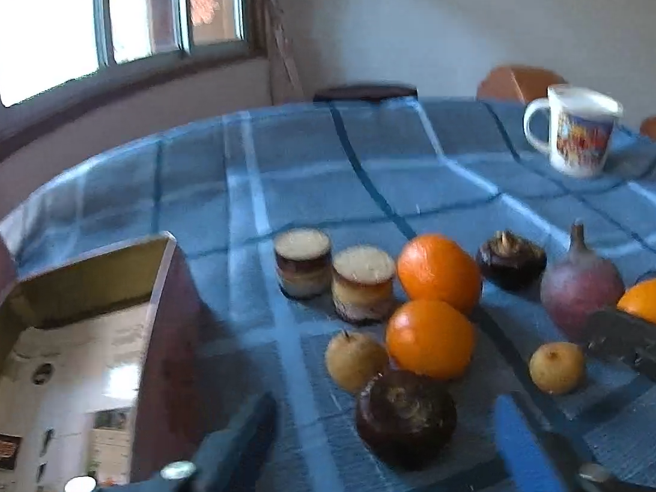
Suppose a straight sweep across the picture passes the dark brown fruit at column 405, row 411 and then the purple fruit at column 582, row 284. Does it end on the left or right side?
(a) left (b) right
b
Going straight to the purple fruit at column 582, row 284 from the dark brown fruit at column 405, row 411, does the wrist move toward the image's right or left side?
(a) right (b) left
a
